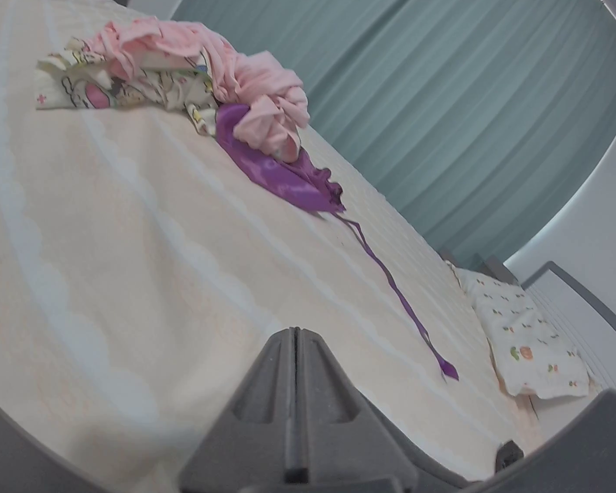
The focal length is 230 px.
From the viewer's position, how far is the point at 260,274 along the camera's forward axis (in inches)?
6.33

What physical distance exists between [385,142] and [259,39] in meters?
1.134

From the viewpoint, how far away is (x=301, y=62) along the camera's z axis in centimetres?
115.4

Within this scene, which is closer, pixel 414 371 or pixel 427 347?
pixel 414 371

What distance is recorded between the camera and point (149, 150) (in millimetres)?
153

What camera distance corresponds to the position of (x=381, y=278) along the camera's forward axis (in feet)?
1.044

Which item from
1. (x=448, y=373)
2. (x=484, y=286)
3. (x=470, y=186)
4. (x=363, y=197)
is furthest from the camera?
(x=470, y=186)

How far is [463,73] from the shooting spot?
905 mm

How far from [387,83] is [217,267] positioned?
4.668 ft

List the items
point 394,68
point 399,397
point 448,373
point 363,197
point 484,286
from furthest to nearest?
point 394,68
point 484,286
point 363,197
point 448,373
point 399,397

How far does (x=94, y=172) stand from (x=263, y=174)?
178mm

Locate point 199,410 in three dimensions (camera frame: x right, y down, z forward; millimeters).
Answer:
(-45, 72, 80)

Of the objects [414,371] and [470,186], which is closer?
[414,371]

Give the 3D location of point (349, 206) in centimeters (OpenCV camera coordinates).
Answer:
(8.3, -7.9, 44.4)

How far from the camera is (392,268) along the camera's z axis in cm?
38.0

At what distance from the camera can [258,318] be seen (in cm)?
13.5

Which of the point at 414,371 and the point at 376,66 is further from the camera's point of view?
the point at 376,66

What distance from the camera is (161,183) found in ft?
0.470

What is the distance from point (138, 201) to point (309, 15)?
5.558 ft

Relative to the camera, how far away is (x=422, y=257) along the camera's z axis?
2.187 feet

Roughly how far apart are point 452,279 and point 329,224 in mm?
786

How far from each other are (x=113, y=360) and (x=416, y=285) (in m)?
0.458

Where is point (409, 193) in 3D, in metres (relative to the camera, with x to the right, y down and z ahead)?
(0.614, -0.306, 1.271)
